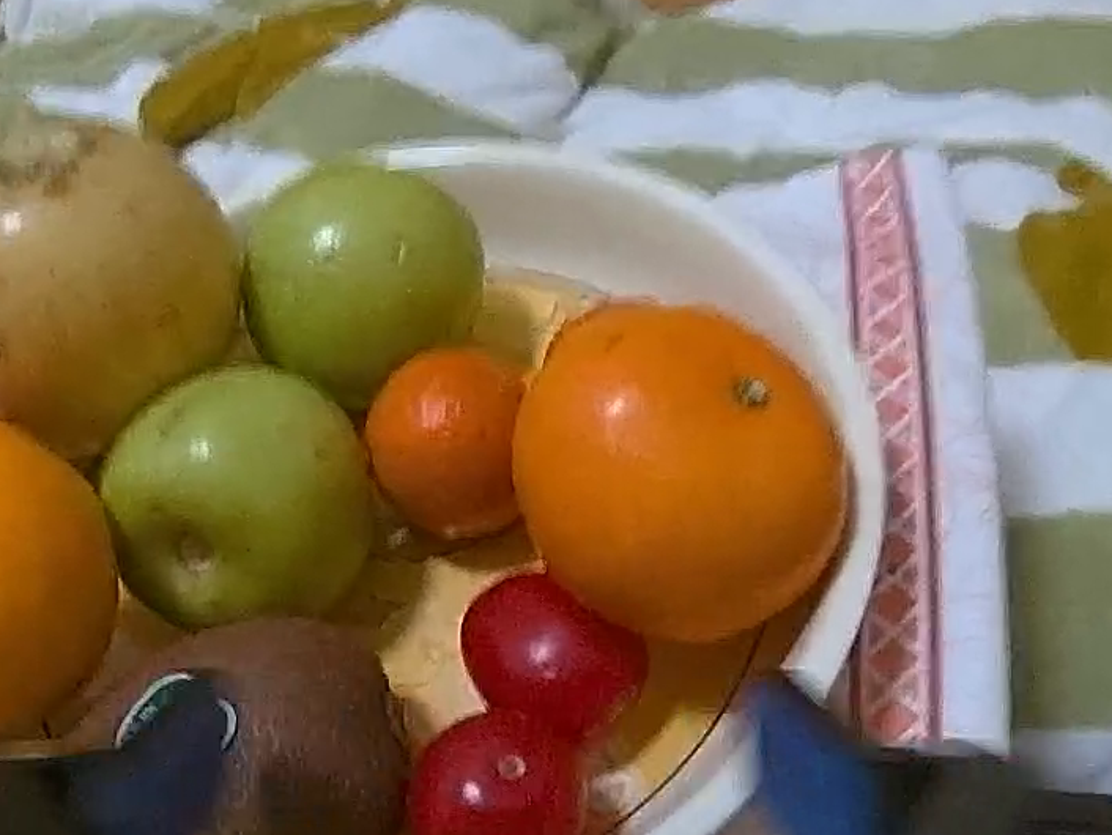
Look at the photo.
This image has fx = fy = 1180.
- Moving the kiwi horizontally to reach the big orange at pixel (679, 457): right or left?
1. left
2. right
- 2
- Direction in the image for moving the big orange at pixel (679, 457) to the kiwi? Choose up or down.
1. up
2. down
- 2
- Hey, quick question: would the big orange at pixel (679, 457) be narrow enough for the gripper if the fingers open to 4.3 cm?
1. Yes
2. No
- 2
